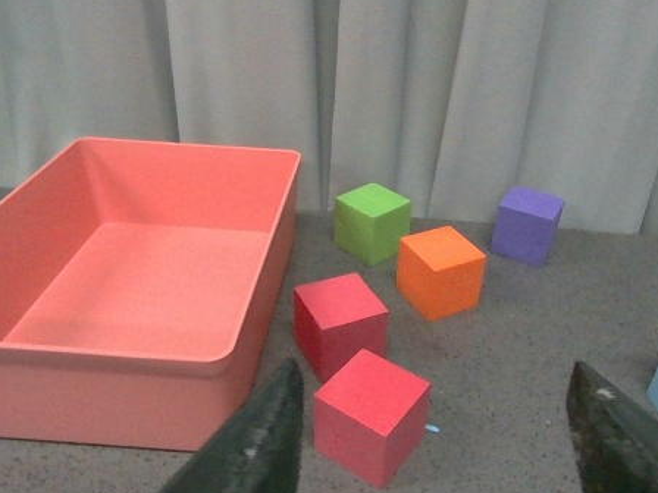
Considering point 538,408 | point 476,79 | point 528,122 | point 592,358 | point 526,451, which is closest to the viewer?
point 526,451

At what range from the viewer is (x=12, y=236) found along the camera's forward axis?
53.3 cm

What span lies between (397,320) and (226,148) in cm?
25.9

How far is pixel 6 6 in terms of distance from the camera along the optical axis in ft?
2.245

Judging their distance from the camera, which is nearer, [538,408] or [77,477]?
[77,477]

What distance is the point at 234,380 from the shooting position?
0.389 m

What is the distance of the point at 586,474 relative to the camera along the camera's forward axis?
0.282 ft

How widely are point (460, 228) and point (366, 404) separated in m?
0.373

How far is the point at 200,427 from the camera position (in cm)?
39.8

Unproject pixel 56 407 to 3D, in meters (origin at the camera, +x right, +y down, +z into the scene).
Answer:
(-0.181, 0.108, 0.399)

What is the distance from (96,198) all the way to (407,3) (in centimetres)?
39.7

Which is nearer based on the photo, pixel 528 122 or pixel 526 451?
pixel 526 451

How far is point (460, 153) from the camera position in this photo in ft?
2.181

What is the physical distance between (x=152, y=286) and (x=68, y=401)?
20.7 cm

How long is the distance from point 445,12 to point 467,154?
15.3cm

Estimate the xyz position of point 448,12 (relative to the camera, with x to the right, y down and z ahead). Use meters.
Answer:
(0.126, -0.245, 0.614)

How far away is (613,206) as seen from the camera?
2.249ft

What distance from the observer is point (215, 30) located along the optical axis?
645mm

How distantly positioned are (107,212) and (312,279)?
0.842ft

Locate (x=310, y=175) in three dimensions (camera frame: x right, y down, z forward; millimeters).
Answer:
(-21, -85, 714)

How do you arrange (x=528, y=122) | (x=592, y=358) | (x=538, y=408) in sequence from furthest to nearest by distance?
(x=528, y=122) > (x=592, y=358) > (x=538, y=408)

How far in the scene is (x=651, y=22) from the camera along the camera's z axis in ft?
1.868
